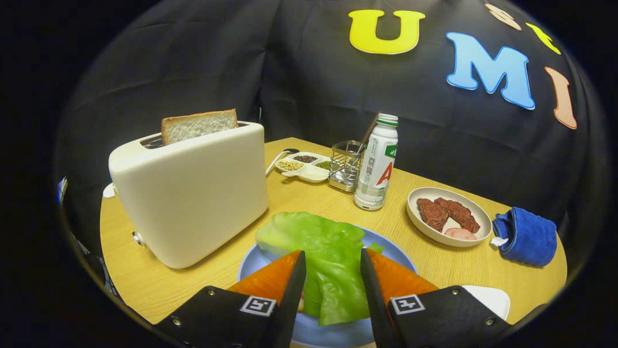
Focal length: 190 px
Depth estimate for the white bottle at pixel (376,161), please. 30.5 centimetres
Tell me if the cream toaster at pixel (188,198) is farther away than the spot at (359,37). No
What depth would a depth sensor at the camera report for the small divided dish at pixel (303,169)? 47.6 centimetres
